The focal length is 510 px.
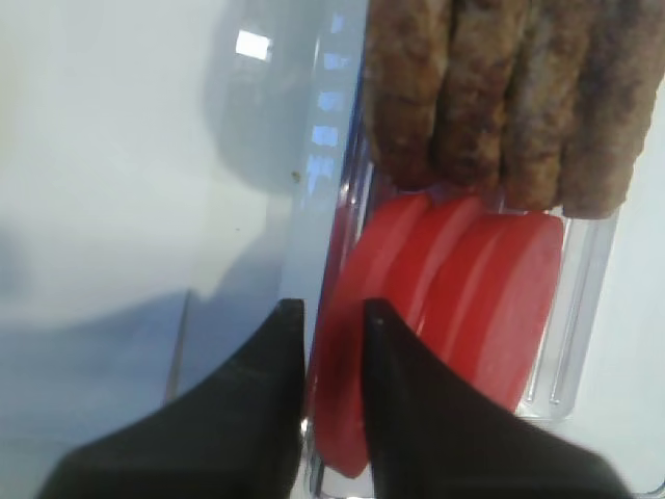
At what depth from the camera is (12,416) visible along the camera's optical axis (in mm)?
157

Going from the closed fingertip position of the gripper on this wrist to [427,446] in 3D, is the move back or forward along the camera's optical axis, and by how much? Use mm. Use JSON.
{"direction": "back", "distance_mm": 64}

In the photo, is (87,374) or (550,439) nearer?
(550,439)

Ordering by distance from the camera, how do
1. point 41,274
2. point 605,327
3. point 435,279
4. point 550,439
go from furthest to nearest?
point 605,327, point 41,274, point 435,279, point 550,439

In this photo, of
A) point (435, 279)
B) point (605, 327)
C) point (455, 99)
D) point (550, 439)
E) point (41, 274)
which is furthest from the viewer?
point (605, 327)

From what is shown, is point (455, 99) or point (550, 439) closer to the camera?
point (550, 439)

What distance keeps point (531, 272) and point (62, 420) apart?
15.4cm

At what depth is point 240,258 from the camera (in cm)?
16.9

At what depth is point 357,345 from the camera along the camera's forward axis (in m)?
0.117

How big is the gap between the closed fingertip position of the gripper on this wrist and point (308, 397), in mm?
17

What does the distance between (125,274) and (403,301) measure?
0.090 meters

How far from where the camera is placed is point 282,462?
8.4cm

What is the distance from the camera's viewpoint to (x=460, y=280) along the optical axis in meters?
0.135

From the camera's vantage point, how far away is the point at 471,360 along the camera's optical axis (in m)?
0.135

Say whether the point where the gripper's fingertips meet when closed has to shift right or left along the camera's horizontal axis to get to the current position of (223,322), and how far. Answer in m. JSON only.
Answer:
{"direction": "left", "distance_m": 0.037}

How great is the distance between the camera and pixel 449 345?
13.3 cm

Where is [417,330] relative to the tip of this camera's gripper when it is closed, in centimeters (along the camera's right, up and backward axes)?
(2.2, 0.0, -0.9)

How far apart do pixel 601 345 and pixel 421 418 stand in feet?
0.608

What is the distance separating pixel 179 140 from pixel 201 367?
7.5cm

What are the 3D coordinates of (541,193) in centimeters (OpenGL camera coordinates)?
(5.8, 1.1, -14.3)

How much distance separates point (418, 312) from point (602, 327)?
130 mm

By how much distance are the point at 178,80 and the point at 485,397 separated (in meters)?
0.128

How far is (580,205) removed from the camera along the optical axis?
153 millimetres

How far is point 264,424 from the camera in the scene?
0.065 m

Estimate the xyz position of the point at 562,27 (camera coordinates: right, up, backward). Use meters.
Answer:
(0.050, 0.045, -0.113)

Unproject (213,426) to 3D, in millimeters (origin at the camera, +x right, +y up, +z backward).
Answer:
(-15, -24, -65)

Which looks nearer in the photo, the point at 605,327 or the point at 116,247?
the point at 116,247
